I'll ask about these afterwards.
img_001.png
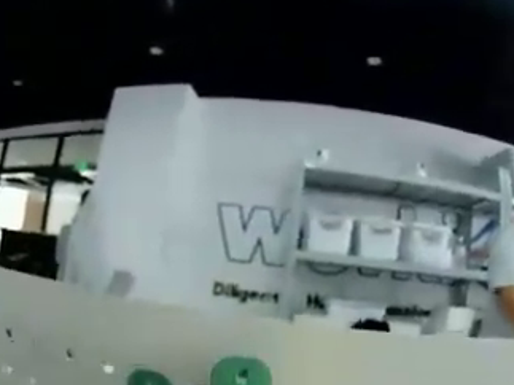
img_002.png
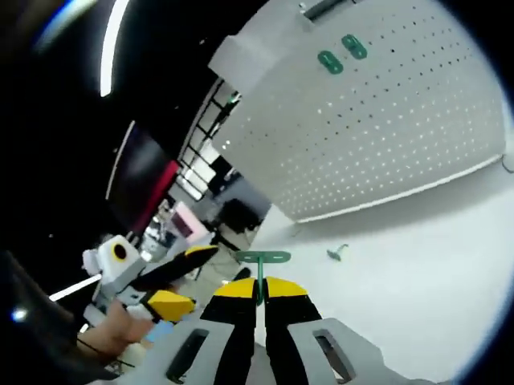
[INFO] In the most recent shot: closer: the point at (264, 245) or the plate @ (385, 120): the plate @ (385, 120)
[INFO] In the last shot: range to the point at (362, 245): 1.0 feet
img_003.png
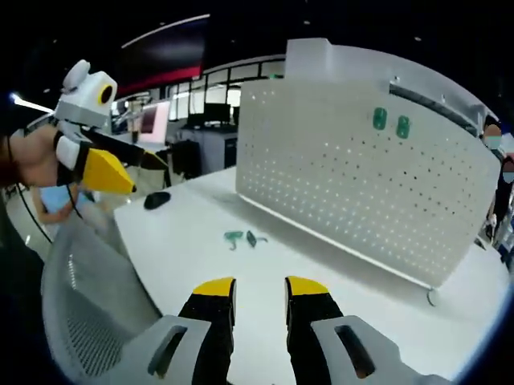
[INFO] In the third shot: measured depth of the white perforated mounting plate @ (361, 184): 1.0 feet
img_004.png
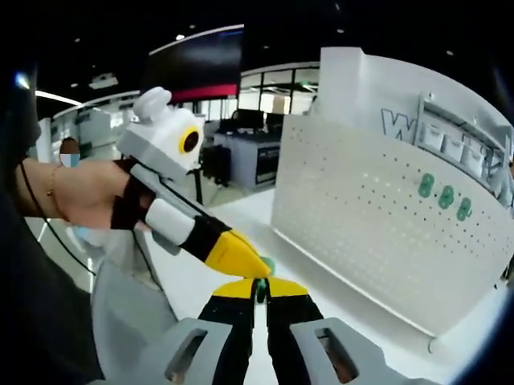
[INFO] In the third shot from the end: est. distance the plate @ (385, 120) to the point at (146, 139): 2.6 feet
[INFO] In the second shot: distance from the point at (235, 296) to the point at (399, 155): 1.1 feet
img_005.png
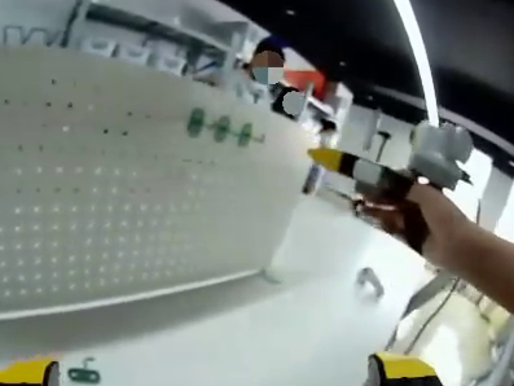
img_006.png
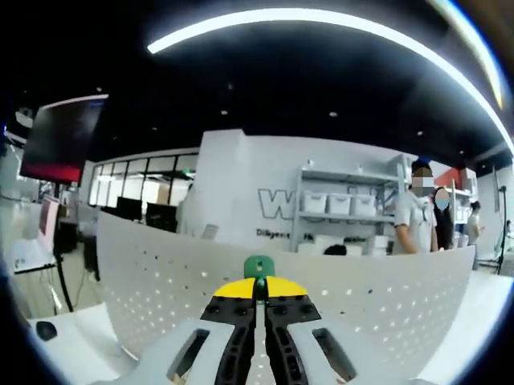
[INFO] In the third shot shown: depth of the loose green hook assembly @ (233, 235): 1.3 feet
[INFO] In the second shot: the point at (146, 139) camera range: 1.9 feet
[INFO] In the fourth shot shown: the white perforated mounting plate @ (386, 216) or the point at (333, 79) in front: the white perforated mounting plate @ (386, 216)
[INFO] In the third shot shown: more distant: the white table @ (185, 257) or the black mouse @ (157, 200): the black mouse
